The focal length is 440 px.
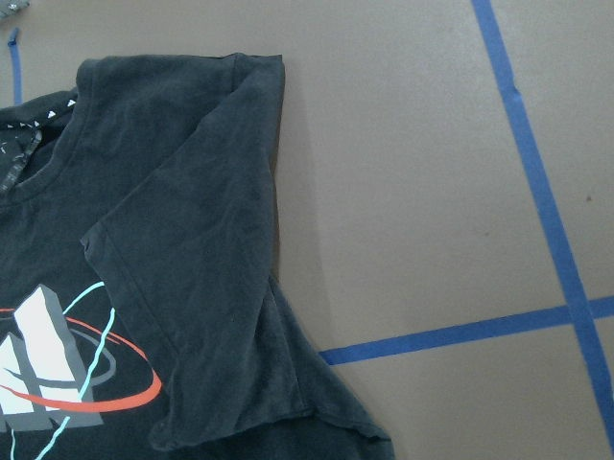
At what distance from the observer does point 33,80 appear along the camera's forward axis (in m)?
0.414

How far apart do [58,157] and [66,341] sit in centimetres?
15.1

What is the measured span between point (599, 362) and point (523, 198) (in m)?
0.093

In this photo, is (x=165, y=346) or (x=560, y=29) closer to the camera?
(x=560, y=29)

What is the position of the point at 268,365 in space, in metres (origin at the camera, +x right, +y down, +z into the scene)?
(-0.024, 0.083, 0.270)

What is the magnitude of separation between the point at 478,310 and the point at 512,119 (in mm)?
113

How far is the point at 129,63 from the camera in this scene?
351 mm

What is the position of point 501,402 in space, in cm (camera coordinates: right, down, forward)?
(10.4, 9.4, 23.9)

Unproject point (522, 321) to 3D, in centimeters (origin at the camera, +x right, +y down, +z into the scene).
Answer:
(11.7, 5.1, 24.1)

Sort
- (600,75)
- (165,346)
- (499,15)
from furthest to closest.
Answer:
(165,346) → (499,15) → (600,75)

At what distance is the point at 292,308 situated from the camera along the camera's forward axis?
0.948ft

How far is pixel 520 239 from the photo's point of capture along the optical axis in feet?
0.815

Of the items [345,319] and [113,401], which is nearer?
[345,319]

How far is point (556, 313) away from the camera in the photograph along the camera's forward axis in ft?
0.775

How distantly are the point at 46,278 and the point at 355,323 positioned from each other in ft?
0.857

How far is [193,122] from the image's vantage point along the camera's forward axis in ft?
1.074

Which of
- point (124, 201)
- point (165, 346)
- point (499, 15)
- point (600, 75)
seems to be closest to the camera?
point (600, 75)

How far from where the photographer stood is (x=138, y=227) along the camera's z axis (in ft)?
1.098

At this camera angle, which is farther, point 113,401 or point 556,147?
point 113,401

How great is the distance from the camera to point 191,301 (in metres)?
0.307

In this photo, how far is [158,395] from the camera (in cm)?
30.9

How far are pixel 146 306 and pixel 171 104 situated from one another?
0.151m

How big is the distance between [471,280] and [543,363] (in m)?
0.056
